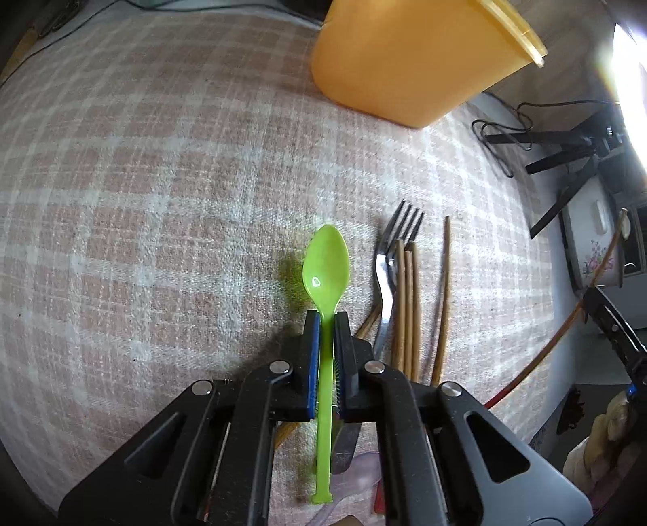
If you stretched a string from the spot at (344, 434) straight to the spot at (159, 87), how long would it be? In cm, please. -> 25.7
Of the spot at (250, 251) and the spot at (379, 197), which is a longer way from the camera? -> spot at (379, 197)
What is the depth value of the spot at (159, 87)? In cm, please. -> 11.7
